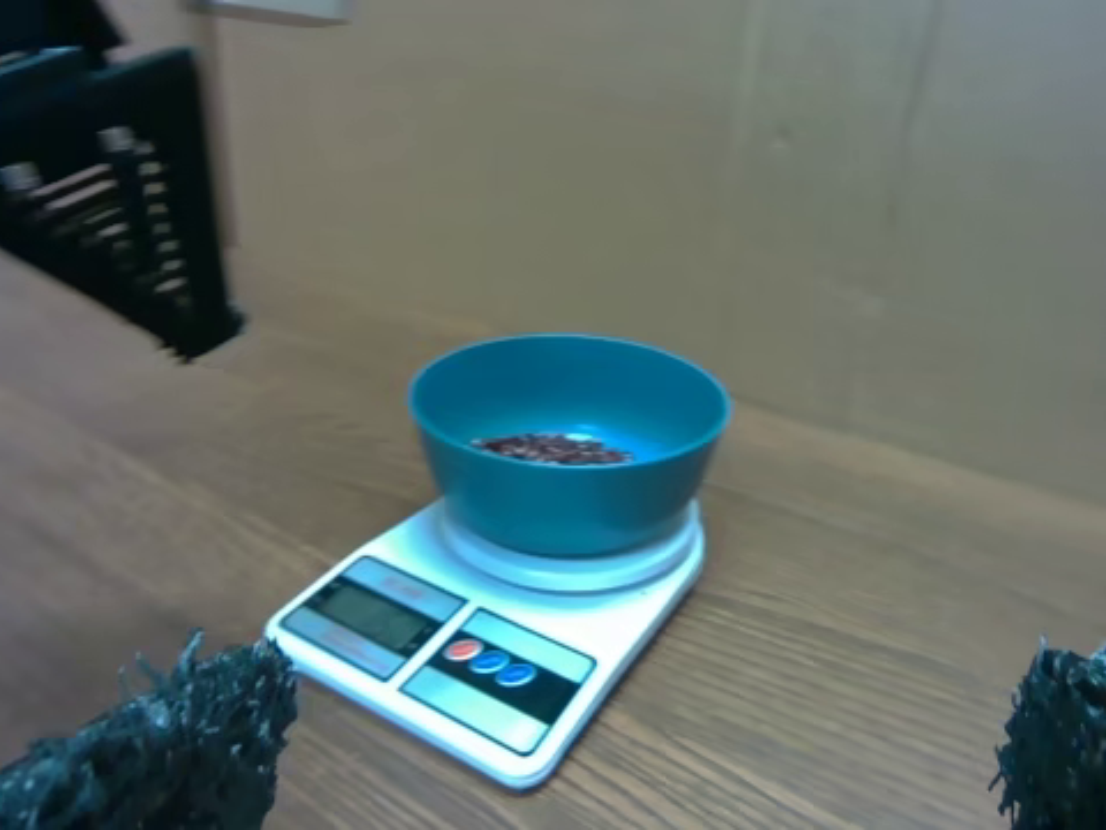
> Distance of the object located at (116, 171) from the lens in centimetres?
17.6
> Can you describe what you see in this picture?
A teal bowl holding a small amount of dark, bean-like pieces sits on a white digital scale on a wooden surface, with a black slotted object at the upper left and frayed dark gripper tips at the bottom edges.
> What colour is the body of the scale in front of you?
The scale's body is white.
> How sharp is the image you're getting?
Somewhat soft and blurry.
